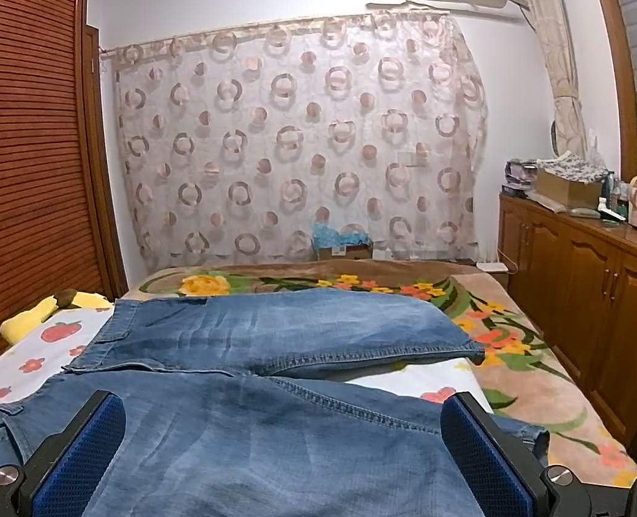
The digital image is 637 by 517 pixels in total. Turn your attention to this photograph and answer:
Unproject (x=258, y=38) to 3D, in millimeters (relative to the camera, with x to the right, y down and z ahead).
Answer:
(-305, -1250, 1915)

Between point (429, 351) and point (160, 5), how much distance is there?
246.2 centimetres

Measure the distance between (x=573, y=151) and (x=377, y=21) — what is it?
1.256 meters

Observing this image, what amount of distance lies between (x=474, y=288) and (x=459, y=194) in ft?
2.970

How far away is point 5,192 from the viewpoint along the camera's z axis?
2.725 feet

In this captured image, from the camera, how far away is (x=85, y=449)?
7.8 centimetres

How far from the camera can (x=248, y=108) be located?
202.3 centimetres

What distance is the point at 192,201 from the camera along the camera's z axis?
2.167 metres

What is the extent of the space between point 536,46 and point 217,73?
6.297 ft

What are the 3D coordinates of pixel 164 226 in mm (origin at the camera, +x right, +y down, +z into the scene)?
(-922, -206, 2215)

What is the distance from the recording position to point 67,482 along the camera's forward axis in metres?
0.066

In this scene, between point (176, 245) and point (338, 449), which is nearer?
point (338, 449)

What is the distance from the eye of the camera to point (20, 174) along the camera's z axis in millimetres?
888

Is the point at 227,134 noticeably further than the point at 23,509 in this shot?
Yes

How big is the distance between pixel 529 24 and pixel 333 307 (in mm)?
2365

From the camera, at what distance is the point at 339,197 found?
2122mm

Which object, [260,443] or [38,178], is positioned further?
[38,178]

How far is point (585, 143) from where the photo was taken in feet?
5.316

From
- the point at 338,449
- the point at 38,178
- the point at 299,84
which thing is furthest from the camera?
the point at 299,84

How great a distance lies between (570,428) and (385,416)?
1.579ft

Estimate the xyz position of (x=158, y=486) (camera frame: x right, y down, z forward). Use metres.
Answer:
(-0.109, 0.158, 0.219)

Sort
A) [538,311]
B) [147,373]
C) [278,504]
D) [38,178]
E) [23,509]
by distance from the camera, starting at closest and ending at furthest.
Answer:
[23,509]
[278,504]
[147,373]
[38,178]
[538,311]

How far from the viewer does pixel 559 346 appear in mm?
1461
